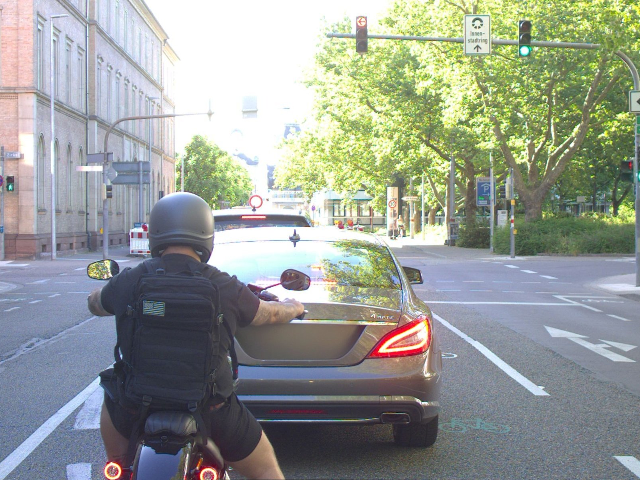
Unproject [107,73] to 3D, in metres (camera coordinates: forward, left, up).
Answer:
(60.59, 9.42, 7.33)

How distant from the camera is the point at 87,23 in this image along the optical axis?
57113 millimetres

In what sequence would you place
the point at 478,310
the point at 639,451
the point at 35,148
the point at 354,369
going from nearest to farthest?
the point at 354,369 → the point at 639,451 → the point at 478,310 → the point at 35,148

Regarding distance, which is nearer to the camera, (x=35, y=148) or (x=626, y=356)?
(x=626, y=356)

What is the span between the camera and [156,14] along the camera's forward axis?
79.3 m

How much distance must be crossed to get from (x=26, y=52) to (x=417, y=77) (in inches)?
1055

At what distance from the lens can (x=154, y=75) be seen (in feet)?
259

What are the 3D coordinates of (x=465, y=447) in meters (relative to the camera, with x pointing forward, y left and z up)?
(9.21, -0.98, -1.38)

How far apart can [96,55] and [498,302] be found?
38292 millimetres

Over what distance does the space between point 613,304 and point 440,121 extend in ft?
148

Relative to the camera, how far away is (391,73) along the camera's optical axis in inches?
2791

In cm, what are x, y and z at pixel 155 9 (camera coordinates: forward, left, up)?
(7854, 943, 1314)

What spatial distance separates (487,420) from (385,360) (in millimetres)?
2625

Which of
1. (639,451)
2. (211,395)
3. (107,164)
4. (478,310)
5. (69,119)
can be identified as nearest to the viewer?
(211,395)

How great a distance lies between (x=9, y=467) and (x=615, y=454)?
3.90m

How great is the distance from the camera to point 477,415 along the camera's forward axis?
10.5 m

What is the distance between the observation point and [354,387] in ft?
25.8

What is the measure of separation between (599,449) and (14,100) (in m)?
41.5

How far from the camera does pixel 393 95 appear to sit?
77.6 m

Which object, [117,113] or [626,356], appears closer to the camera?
[626,356]

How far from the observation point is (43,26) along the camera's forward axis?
48.1 meters

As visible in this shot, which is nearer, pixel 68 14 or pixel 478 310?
pixel 478 310

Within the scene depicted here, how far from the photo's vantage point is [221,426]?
511 cm
